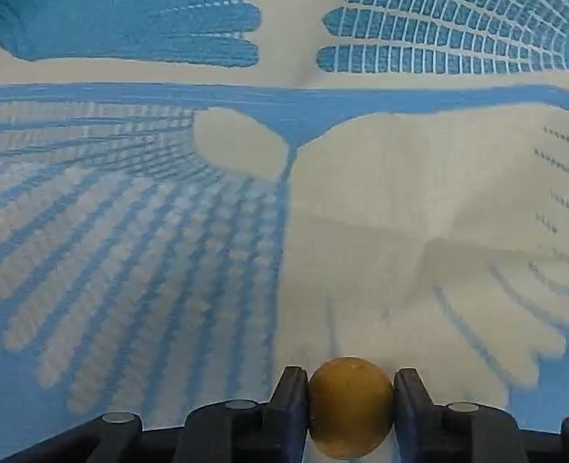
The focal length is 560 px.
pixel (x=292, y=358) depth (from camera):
170 millimeters
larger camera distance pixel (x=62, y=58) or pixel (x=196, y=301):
pixel (x=62, y=58)
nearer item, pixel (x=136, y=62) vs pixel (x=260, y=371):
pixel (x=260, y=371)
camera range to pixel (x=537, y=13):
185 millimeters
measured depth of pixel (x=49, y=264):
176 millimeters
